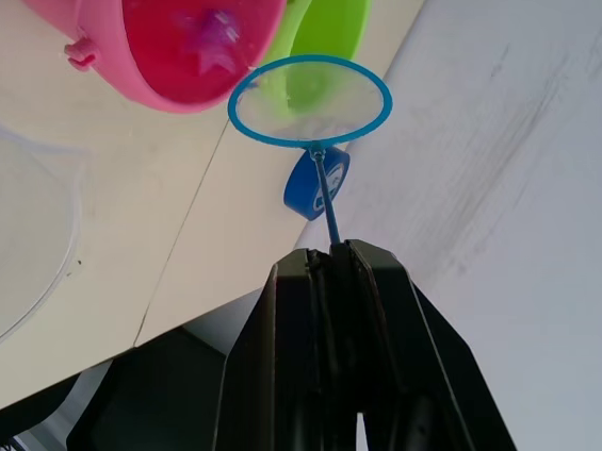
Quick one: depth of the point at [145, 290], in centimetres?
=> The point at [145, 290] sits about 42.5 centimetres away.
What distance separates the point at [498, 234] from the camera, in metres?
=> 0.701 metres from the camera.
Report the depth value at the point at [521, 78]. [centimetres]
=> Somewhere near 66.5 centimetres.
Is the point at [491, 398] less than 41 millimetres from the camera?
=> nope
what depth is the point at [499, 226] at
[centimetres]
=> Depth: 69.9 centimetres.
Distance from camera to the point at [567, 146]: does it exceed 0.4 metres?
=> yep
